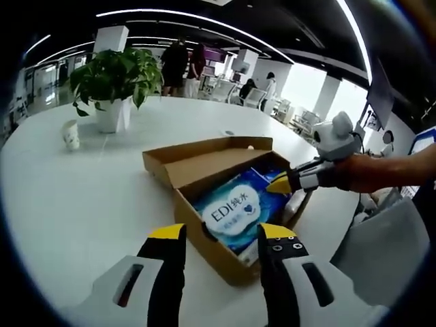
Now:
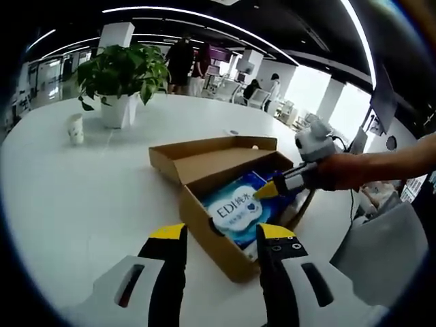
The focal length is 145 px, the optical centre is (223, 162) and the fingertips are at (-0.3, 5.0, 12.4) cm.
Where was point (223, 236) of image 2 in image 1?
[216, 242]
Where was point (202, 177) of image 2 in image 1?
[195, 180]
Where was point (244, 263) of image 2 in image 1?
[240, 268]
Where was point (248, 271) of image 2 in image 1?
[244, 276]
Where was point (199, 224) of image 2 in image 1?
[193, 228]
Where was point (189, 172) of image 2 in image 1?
[180, 175]
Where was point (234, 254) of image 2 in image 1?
[229, 259]
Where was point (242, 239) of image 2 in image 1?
[238, 244]
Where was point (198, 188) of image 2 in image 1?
[192, 191]
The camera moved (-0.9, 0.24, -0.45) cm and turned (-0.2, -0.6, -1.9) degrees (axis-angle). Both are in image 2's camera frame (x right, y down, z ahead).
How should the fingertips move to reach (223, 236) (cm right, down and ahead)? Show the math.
Same point in image 1: (216, 242)
Lens distortion: too large to triangulate
Estimated depth ≈ 15.9 cm
Right of the camera ≈ 0.0 cm
Down from the camera ≈ 9.0 cm
Offset = (right, down, depth) − fingertips = (0.0, 9.0, 15.9) − (-0.3, 5.0, 12.4) = (0.3, 4.0, 3.5) cm
Is that point where the fingertips would close? no
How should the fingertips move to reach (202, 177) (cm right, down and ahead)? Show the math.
Same point in image 1: (195, 180)
Lens distortion: small
Without the rotation = (195, 180) rotated by (0.2, 0.6, 1.9) degrees = (196, 179)
Disparity in x = 196 − 202 = -6 px, too small to triangulate
Estimated depth ≈ 22.8 cm
Right of the camera = (x − centre x) × depth ÷ focal length = (202 − 223) × 22.8 ÷ 145 = -3.3 cm
Down from the camera = (y − centre y) × depth ÷ focal length = (177 − 162) × 22.8 ÷ 145 = 2.4 cm
Offset = (right, down, depth) − fingertips = (-3.3, 2.4, 22.8) − (-0.3, 5.0, 12.4) = (-3.0, -2.6, 10.4) cm
Is that point where the fingertips would close? no
